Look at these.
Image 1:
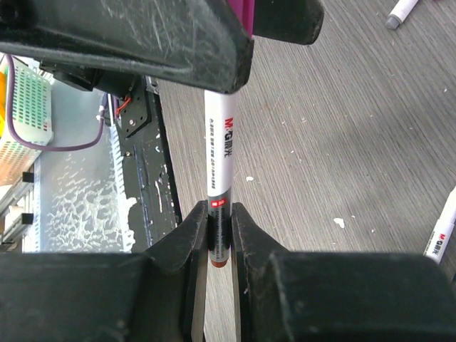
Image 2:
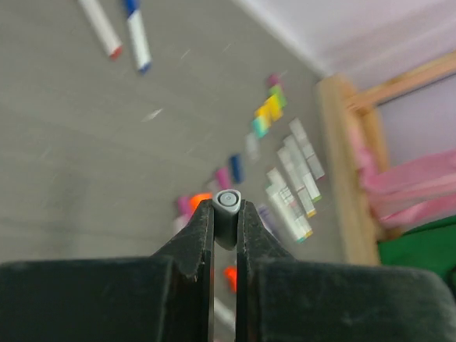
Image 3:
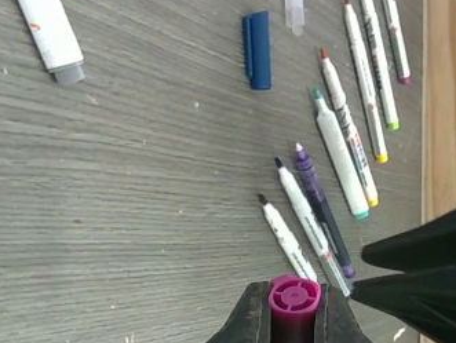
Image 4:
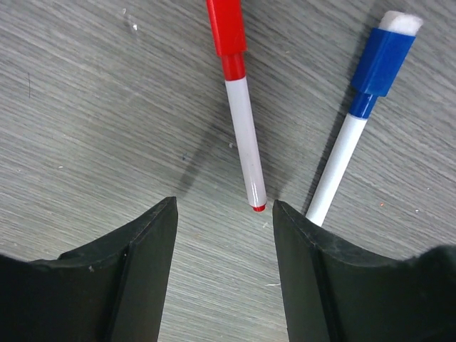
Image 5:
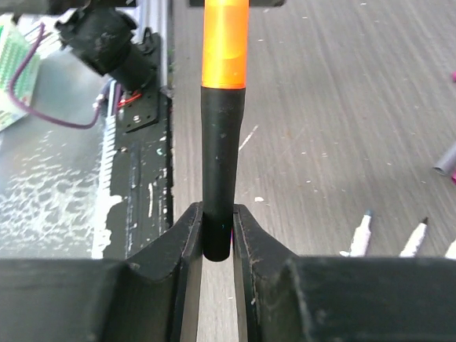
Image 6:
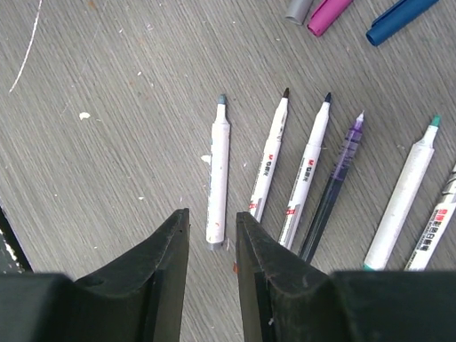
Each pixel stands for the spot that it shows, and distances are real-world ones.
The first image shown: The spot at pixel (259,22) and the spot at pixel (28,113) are 29 in apart.
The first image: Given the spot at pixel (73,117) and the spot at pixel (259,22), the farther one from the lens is the spot at pixel (73,117).
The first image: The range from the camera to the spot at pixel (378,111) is 9 in.
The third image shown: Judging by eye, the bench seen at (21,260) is 8 in from the camera.
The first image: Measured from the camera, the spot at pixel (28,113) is 26 in away.
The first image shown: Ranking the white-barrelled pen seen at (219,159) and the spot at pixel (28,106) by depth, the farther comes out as the spot at pixel (28,106).
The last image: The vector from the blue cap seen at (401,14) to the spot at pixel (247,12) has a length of 4 in.
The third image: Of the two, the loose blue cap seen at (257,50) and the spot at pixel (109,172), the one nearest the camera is the spot at pixel (109,172).
